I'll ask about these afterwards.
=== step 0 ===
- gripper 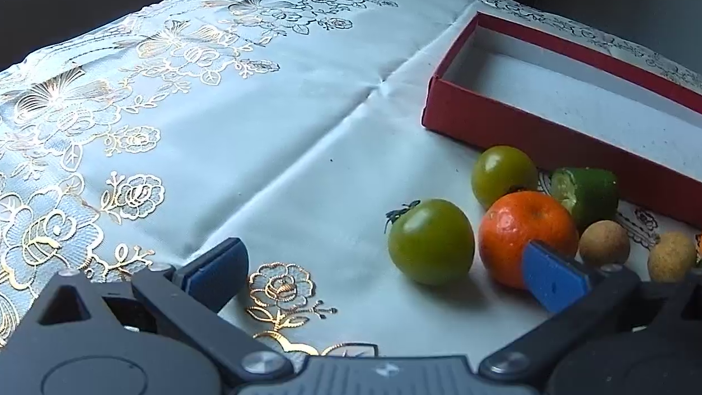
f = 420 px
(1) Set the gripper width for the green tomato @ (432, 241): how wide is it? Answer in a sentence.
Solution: The true width of the green tomato @ (432, 241) is 1.3 inches.
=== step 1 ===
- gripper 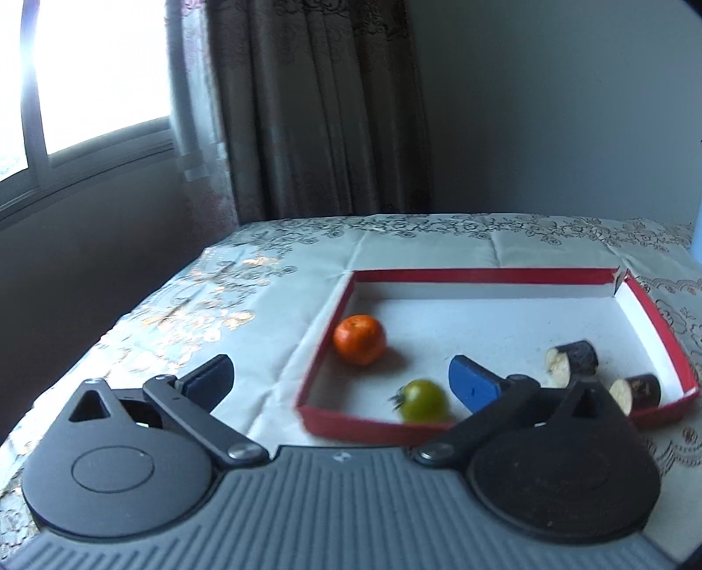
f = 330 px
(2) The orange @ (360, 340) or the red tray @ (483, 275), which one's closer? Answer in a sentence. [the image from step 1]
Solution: Comparing the red tray @ (483, 275) and the orange @ (360, 340), the smaller distance from the camera belongs to the orange.
